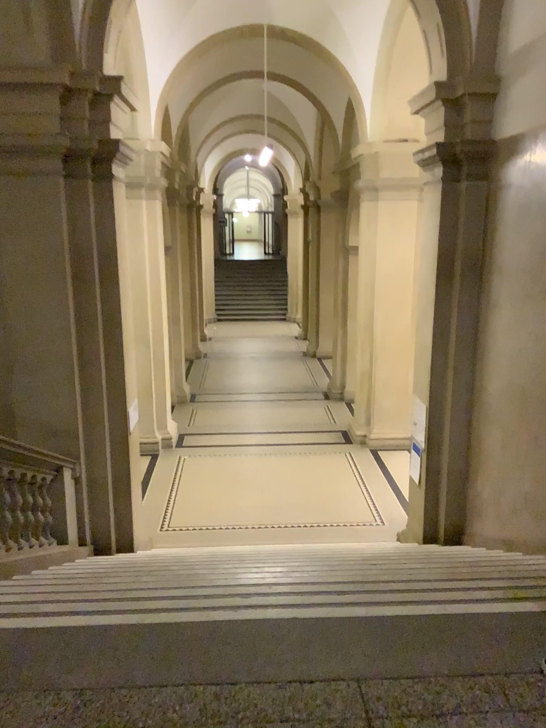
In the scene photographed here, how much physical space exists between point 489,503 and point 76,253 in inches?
156

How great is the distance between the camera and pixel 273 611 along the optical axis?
2.06 meters

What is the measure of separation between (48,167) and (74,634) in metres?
3.94

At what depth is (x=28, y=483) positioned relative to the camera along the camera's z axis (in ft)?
13.8

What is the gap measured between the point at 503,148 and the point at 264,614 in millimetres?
4145

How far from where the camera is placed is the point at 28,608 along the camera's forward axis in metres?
2.09

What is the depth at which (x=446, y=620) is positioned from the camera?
2.00 metres

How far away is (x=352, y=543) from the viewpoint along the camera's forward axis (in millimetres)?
4996

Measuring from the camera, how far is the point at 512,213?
15.3 ft

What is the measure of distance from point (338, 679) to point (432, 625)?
0.41 m

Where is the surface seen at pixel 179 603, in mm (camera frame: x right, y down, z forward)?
(-324, 862, 2098)

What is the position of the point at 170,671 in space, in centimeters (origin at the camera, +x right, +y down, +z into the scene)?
(-30, 93, 178)

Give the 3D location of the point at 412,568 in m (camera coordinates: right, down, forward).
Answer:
(0.70, 1.06, 3.00)

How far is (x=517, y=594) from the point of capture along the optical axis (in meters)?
2.32

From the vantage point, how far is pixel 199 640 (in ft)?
6.29

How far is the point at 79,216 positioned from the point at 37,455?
2002 mm

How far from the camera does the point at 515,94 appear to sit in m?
4.53
